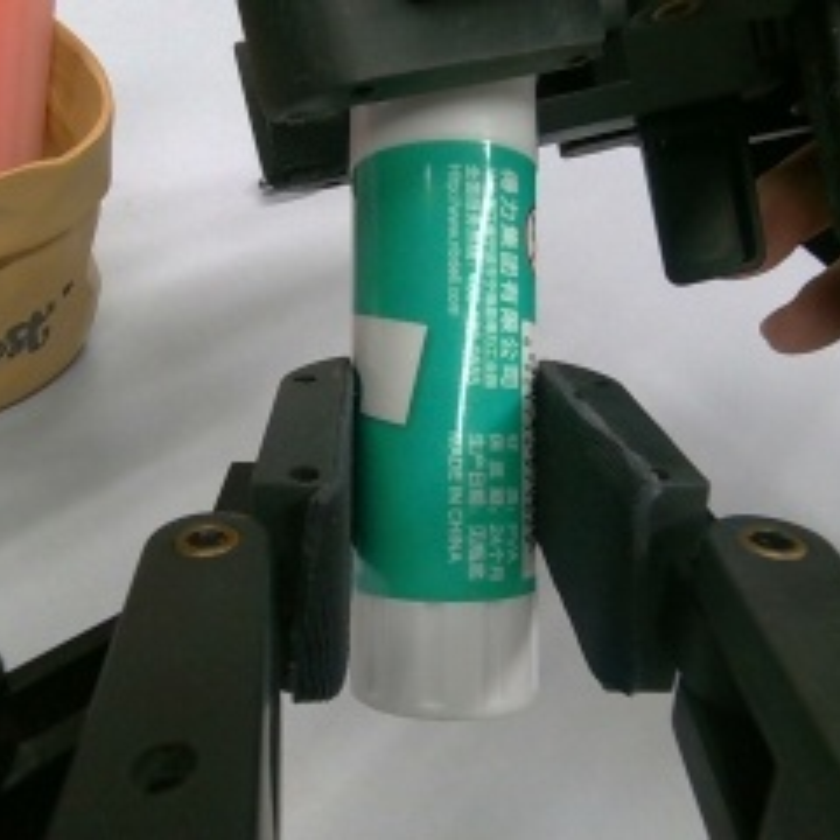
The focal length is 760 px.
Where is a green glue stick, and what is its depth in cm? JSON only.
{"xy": [446, 264], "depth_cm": 8.6}
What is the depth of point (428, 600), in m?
0.09
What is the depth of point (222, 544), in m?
0.07
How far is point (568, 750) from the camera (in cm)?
20.1
